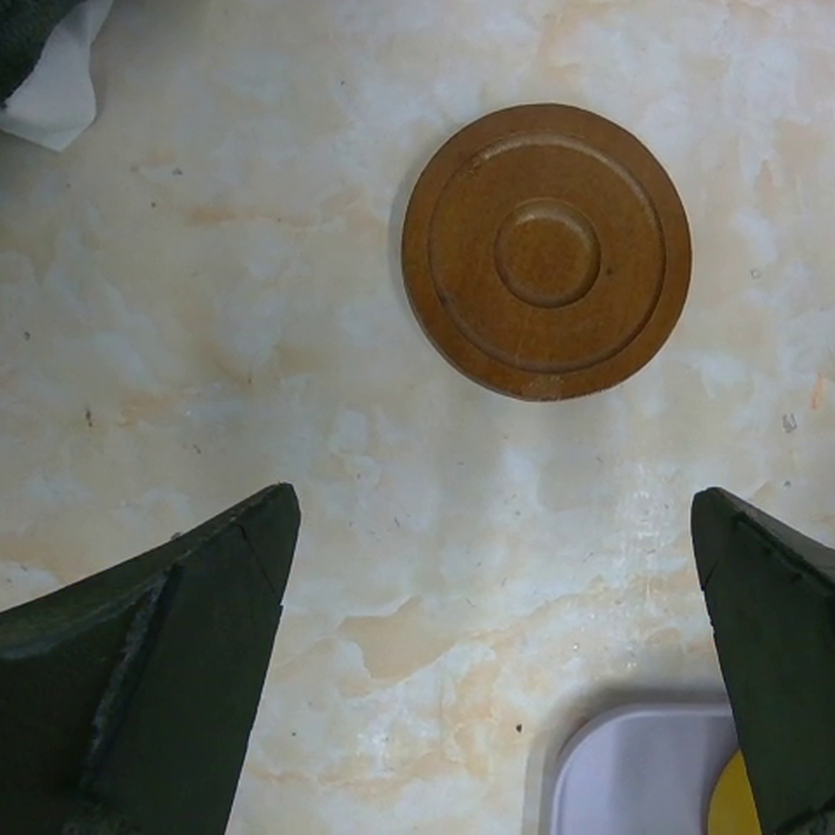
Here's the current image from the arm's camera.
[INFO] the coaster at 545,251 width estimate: 10.9 cm.
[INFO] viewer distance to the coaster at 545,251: 25.4 cm.
